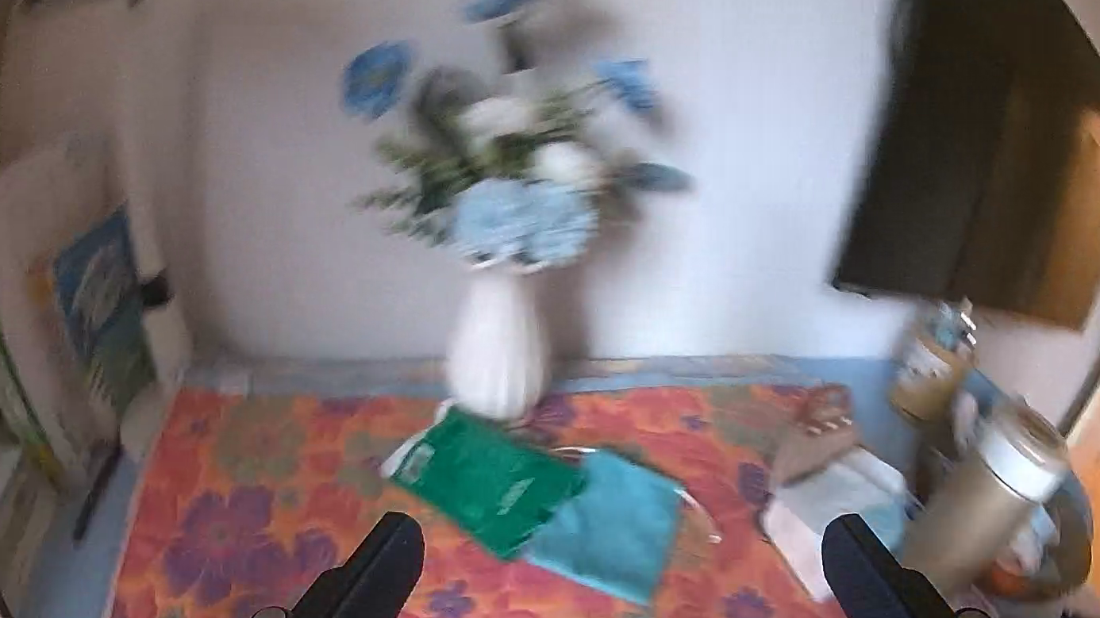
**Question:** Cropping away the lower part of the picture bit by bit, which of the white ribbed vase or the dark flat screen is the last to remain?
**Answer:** the dark flat screen

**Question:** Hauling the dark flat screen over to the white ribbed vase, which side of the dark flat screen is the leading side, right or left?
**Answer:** left

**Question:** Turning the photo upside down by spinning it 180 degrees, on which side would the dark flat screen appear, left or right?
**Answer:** left

